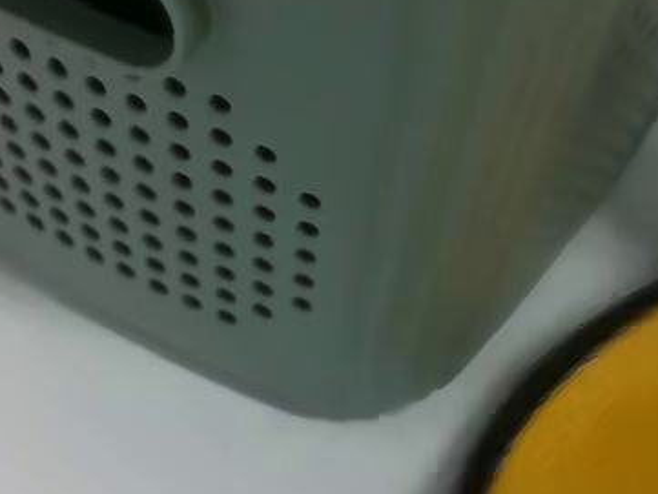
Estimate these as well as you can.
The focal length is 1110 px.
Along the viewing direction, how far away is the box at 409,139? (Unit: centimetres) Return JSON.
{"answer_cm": 20.6}
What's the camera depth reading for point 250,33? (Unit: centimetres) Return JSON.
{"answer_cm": 19.7}
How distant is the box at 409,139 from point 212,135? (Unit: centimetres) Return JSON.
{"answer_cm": 4.5}
